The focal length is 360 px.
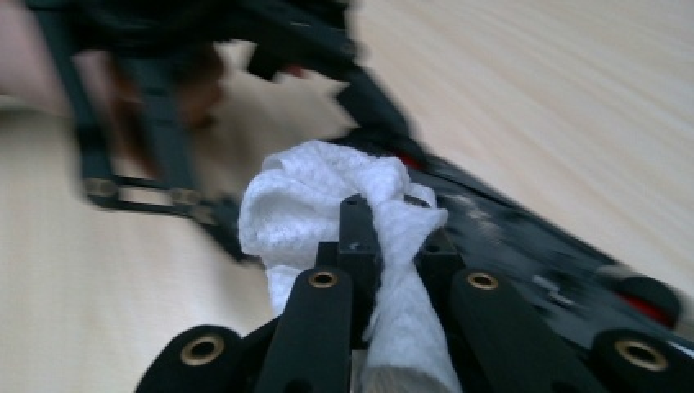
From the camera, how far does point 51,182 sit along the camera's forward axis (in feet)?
0.62

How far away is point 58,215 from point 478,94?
9.35 inches

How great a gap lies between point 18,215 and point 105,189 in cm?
12.3

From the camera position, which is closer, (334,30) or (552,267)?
(552,267)

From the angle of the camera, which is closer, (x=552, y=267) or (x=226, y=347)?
(x=226, y=347)

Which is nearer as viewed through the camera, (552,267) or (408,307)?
(408,307)

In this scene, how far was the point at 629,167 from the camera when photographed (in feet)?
0.57

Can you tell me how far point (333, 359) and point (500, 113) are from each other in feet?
0.62

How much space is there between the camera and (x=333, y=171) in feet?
0.31

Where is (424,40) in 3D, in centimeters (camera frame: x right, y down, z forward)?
(5.5, -11.0, 25.1)

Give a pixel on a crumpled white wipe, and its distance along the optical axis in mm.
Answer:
(328, 203), 94 mm

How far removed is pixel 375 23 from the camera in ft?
0.88

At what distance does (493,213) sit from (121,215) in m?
0.17

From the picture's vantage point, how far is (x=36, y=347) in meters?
0.14

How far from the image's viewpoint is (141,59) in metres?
0.11

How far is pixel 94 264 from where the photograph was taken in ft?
0.52

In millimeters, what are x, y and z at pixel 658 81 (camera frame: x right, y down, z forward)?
(185, -68, 210)

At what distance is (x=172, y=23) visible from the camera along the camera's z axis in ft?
0.38
